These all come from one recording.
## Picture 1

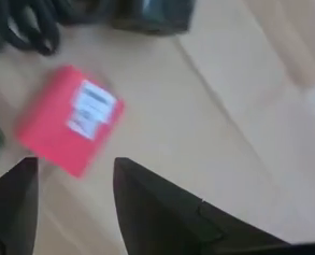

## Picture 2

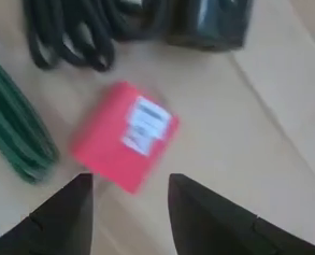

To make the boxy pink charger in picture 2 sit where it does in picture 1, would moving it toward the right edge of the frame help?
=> no
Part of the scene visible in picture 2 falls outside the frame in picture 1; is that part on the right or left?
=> left
